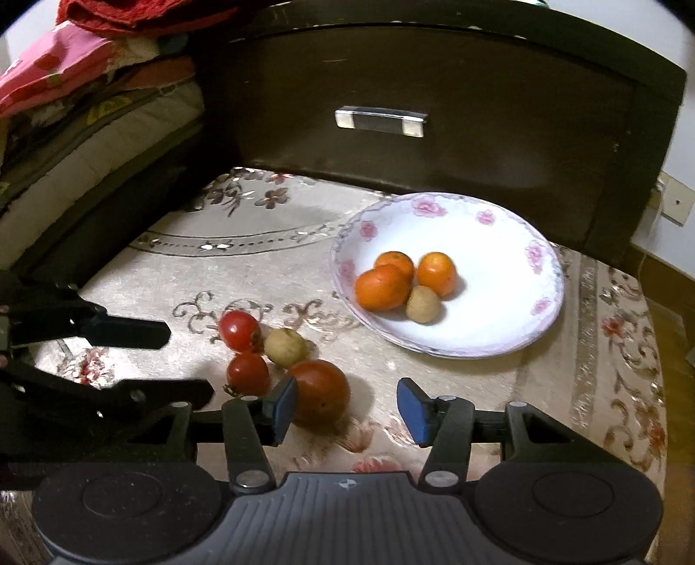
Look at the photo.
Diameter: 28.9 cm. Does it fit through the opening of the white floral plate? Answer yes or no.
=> no
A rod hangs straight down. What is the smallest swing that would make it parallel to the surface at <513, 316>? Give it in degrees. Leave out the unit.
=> 61
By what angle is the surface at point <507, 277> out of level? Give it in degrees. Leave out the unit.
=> 14
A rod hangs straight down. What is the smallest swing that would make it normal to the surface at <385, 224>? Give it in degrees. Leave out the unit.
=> 41
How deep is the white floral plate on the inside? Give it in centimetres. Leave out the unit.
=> 2.9
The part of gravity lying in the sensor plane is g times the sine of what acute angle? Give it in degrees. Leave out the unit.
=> 44
